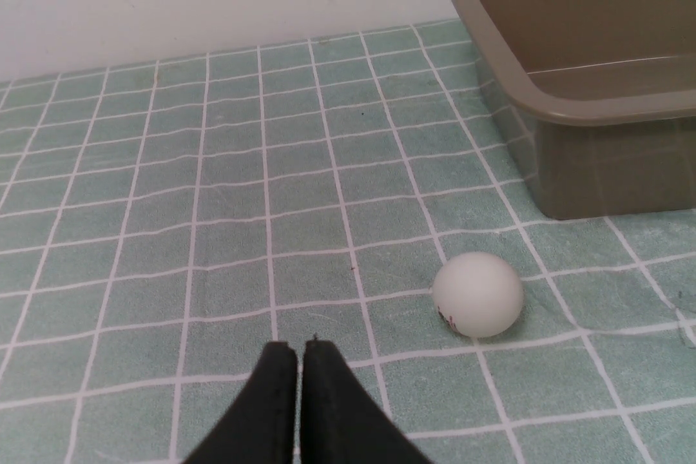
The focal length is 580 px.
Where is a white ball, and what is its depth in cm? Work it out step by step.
Position in the image: (477, 292)
Opposite edges: (459, 255), (498, 333)
Apparent span = sqrt((498 - 459)^2 + (333 - 255)^2) = 87 px
True span: about 4.0 cm
Distance = focal length * true span / apparent span = 580 * 4.0 / 87 = 26.7 cm
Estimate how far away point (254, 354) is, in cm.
28.7
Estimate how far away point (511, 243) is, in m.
0.321
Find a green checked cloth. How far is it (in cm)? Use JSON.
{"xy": [129, 193], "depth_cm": 40.0}
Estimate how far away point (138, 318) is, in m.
0.312
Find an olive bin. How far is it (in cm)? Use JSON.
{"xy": [580, 116], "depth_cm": 25.0}
